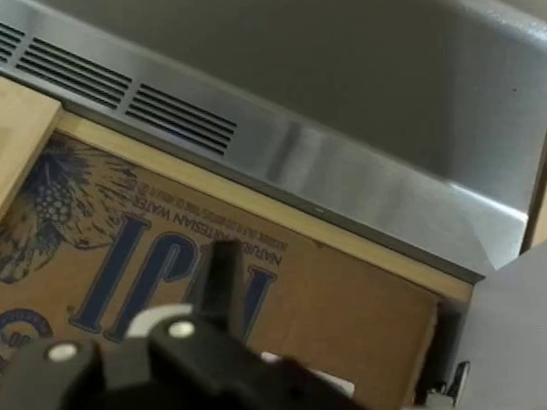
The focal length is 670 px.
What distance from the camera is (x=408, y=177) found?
1.829 feet

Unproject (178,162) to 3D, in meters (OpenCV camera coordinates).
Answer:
(-0.077, -0.034, 0.545)

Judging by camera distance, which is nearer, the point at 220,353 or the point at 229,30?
the point at 220,353

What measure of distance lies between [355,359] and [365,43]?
257mm

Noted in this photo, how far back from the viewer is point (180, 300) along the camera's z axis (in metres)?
0.54

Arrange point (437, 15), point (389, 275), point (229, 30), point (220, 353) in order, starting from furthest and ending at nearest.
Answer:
1. point (389, 275)
2. point (229, 30)
3. point (437, 15)
4. point (220, 353)

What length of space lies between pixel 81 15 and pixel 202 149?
14.3cm

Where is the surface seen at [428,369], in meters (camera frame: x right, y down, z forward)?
(0.142, 0.151, 0.609)

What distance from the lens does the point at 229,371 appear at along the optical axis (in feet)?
0.33

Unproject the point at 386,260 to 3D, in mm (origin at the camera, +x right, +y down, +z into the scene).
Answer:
(96, 47, 562)

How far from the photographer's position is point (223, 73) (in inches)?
21.20

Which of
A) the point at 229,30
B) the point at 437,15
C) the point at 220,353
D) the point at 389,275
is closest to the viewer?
the point at 220,353

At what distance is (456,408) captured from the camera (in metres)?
0.50

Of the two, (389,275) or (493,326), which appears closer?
(493,326)

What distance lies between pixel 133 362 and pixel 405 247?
0.46 m

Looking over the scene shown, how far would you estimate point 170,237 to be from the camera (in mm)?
539

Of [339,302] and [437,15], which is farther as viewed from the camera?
[339,302]

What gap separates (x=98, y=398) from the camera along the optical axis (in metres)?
0.11

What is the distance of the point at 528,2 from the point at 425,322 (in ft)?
0.90

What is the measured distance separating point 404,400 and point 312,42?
0.986 ft

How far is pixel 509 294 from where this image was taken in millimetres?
469

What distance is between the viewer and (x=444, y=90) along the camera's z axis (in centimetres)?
49.1

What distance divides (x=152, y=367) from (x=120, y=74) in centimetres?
45.3
